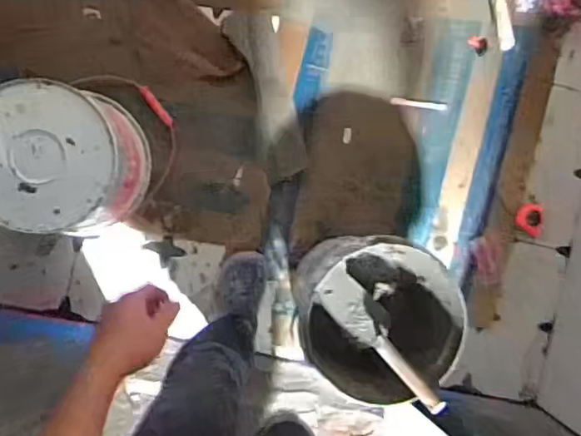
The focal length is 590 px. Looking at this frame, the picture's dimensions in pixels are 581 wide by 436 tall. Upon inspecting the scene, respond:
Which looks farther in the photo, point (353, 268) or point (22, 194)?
point (353, 268)

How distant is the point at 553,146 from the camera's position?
151.3 cm

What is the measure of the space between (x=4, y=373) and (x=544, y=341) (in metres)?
1.221

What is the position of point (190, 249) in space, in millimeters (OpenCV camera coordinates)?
(-240, 75, 1417)

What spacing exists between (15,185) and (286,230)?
610 millimetres

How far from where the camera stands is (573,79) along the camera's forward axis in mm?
1485

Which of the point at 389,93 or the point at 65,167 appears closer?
the point at 65,167

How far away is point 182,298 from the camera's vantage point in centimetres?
142.2

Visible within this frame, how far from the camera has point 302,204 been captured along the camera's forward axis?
1.420 m

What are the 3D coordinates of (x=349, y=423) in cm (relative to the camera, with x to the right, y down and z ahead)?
(14.5, 50.7, 146.6)

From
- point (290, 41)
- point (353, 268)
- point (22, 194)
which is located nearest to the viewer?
point (22, 194)

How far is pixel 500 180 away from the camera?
1.463 metres

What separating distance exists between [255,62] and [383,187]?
0.427 meters

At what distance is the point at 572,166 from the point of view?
1.535 m

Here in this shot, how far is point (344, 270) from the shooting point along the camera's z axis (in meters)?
1.249

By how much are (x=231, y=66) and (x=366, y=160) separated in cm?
39.1

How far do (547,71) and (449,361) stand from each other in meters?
0.800

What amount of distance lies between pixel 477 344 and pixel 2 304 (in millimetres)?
1137

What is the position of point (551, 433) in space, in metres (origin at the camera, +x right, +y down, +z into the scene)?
(0.582, 0.480, 1.323)

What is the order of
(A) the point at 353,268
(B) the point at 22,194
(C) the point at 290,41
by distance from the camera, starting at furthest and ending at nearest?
(C) the point at 290,41
(A) the point at 353,268
(B) the point at 22,194

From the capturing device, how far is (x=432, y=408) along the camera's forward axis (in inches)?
42.60

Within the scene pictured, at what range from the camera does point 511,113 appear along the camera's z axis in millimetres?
1459

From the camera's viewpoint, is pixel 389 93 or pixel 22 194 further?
pixel 389 93
